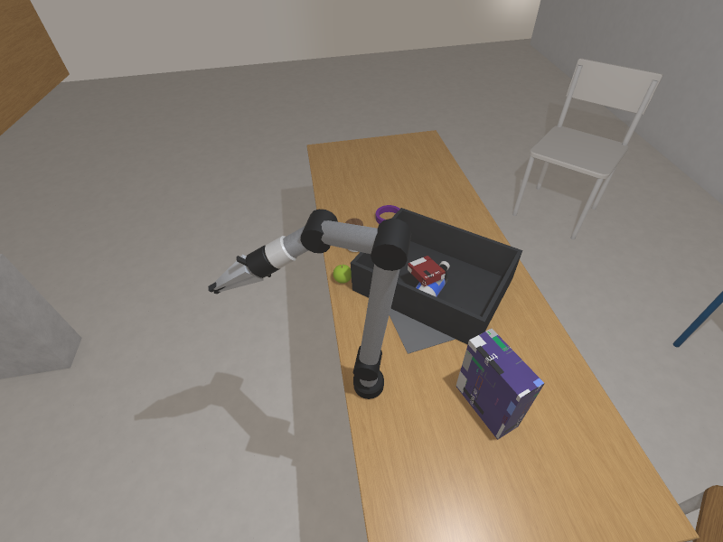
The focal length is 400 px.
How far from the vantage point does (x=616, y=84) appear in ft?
7.113

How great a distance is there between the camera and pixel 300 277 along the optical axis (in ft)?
7.499

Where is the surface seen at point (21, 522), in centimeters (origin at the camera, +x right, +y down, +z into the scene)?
(-125.7, 93.0, 146.7)

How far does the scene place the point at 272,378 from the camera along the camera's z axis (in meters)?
1.846

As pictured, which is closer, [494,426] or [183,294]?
[494,426]

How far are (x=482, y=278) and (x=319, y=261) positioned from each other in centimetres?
130.2

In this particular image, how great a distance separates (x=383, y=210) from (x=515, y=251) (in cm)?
51.9

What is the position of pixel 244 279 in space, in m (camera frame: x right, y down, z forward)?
(-0.239, 0.018, 0.809)

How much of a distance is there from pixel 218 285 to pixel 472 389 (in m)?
0.611

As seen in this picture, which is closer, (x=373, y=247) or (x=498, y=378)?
(x=373, y=247)

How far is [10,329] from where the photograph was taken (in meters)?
1.667

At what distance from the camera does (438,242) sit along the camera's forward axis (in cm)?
129.7

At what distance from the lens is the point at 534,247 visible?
2.396 meters

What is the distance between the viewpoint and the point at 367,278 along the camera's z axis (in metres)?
1.139

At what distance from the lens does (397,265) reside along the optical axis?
63.1 cm

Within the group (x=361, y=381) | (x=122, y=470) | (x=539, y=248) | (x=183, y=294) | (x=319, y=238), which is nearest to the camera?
(x=319, y=238)

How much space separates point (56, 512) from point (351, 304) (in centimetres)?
140.4
